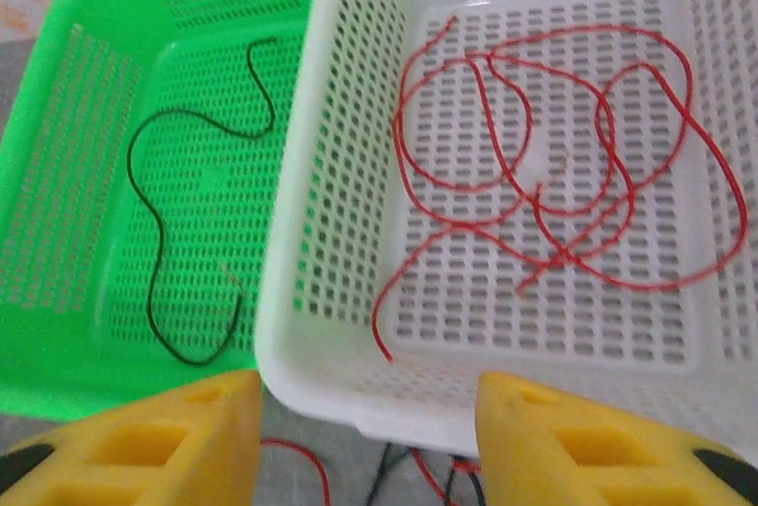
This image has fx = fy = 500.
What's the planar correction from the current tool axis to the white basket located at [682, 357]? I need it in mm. right by 176 millimeters; down by 125 millimeters
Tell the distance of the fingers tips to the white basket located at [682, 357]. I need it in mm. 259 millimeters
